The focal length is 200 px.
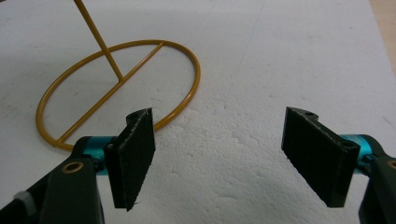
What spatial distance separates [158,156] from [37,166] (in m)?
0.095

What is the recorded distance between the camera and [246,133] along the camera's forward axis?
14.9 cm

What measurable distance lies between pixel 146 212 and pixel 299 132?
96 mm

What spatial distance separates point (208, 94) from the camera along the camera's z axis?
0.597 feet

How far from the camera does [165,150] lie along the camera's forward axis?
14.8 cm

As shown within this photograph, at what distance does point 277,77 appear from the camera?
18.6 cm

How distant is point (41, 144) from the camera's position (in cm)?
16.8

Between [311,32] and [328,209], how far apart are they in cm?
19.7

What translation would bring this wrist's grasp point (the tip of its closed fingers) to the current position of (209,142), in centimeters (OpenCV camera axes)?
(0.0, 1.4, 3.6)

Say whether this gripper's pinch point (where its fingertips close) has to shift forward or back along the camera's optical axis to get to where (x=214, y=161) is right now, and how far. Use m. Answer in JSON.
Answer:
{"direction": "forward", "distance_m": 0.025}

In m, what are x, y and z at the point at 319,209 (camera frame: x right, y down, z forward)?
(0.067, 0.053, 0.110)

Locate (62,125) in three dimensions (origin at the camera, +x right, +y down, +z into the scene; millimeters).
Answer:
(-119, 12, 179)

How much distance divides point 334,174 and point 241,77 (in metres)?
0.136

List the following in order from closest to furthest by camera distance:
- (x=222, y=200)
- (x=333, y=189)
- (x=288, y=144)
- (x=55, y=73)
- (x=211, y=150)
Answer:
(x=333, y=189) < (x=288, y=144) < (x=222, y=200) < (x=211, y=150) < (x=55, y=73)

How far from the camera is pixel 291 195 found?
116mm

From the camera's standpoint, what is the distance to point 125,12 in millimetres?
341

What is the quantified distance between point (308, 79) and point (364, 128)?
0.059 meters

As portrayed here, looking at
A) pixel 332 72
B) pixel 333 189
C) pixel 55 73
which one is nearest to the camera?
pixel 333 189

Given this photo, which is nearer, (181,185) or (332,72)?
(181,185)

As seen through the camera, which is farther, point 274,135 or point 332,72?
point 332,72

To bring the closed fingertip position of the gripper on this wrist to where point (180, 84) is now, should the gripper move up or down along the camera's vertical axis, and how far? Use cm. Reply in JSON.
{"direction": "up", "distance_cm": 3.5}

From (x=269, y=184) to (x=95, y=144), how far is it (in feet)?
0.326

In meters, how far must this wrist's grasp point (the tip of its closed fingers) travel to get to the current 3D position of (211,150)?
0.036

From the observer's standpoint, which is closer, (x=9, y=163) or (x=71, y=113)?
(x=9, y=163)

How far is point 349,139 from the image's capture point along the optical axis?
7.5 cm

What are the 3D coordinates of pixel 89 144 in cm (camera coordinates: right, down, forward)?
(-4.0, 1.2, 7.4)

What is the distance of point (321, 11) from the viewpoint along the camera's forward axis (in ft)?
0.860
